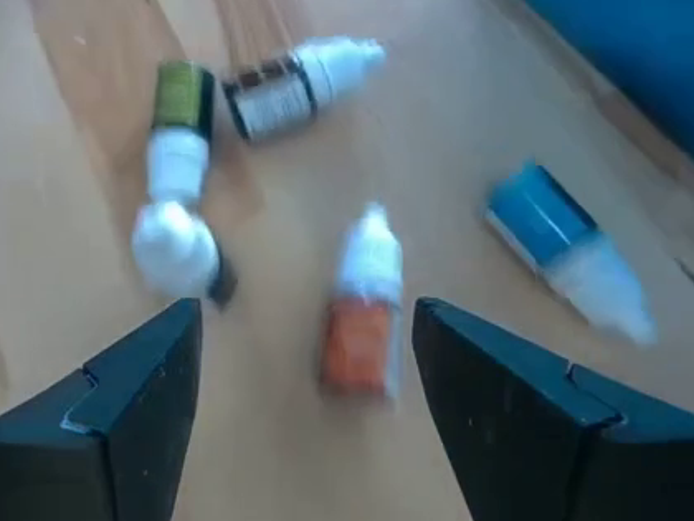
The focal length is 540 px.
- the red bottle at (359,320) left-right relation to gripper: right
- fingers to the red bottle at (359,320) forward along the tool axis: 0.02 m
